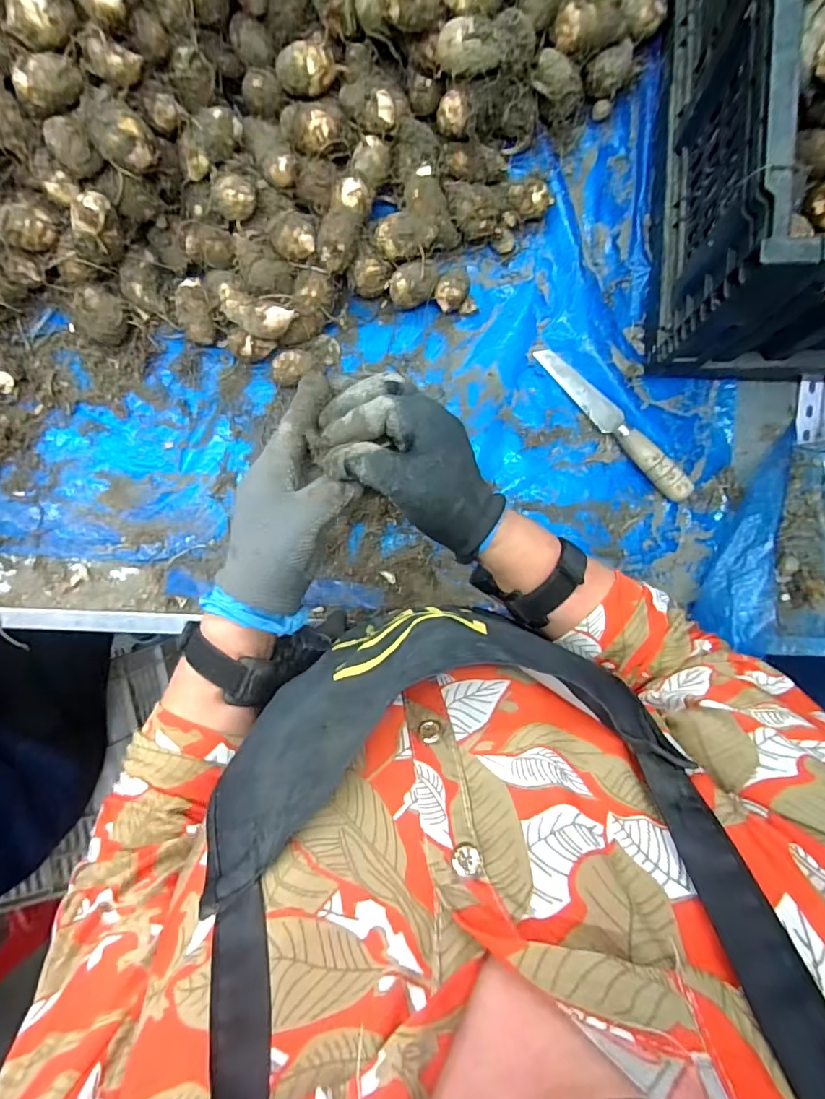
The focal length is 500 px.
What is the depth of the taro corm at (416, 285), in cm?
48.5
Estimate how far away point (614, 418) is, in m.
0.492
